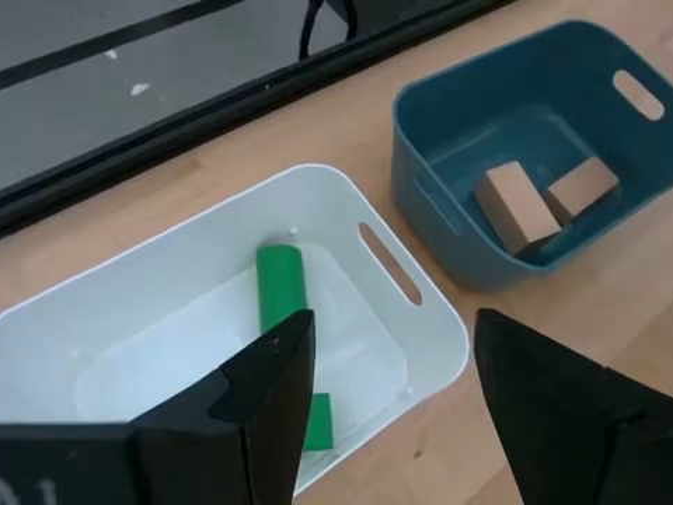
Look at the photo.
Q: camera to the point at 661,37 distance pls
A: ~46.4 cm
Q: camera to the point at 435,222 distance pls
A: ~28.8 cm
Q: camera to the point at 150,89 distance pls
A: ~150.2 cm
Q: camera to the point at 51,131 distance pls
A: ~139.4 cm
